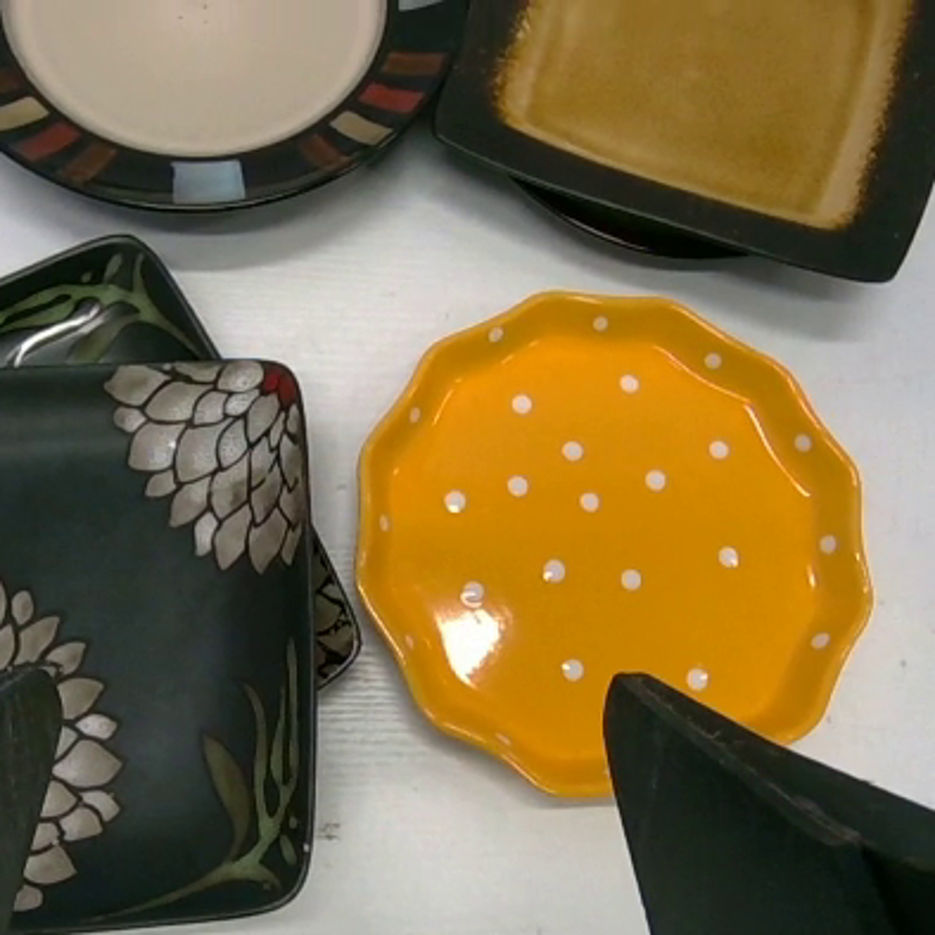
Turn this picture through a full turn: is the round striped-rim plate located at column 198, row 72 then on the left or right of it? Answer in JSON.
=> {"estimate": "left"}
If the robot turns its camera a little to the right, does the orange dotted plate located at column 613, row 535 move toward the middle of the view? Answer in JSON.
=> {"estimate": "yes"}
